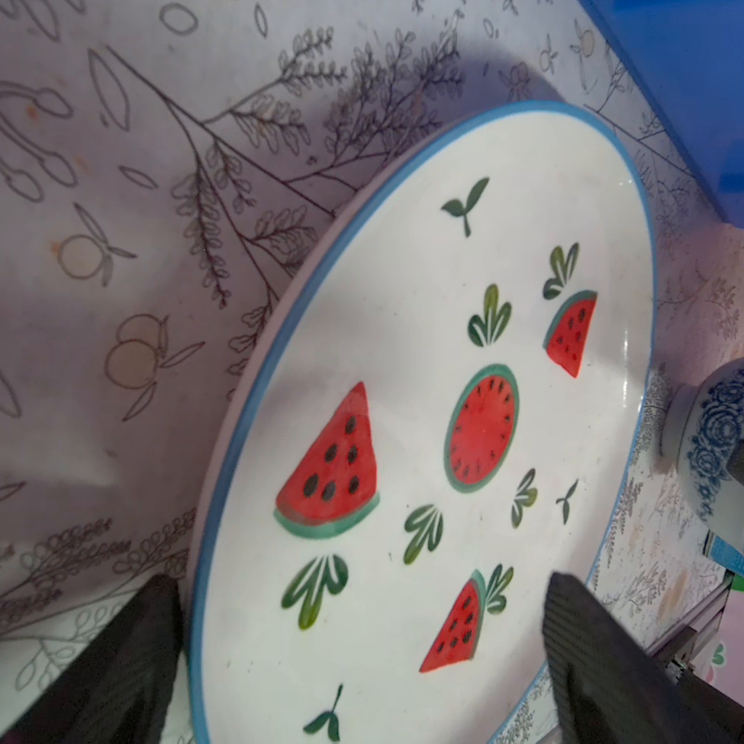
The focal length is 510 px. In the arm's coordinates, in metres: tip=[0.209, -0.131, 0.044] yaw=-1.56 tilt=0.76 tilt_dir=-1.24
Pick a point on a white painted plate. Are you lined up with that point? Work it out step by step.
White painted plate: pixel (329, 468)
Going straight down, the gripper lands at: (279, 530)
Error right in the image ≈ 0.014 m
Error up in the image ≈ 0.008 m
Image right, in the arm's axes = (cos(yaw), sin(yaw)) = (cos(-1.56), sin(-1.56)) = (0.011, -1.000)
Image up, in the arm's axes = (-sin(yaw), cos(yaw)) = (1.000, 0.011)
Move = error right × image right + error up × image up = 0.014 × (0.011, -1.000) + 0.008 × (1.000, 0.011) = (0.008, -0.014) m
Target = tip + move = (0.209, -0.131) + (0.008, -0.014) = (0.217, -0.145) m
Length of the move = √(0.008² + (-0.014)²) = 0.016 m
Lined up (within 0.02 m)? 0.016 < 0.02, so yes
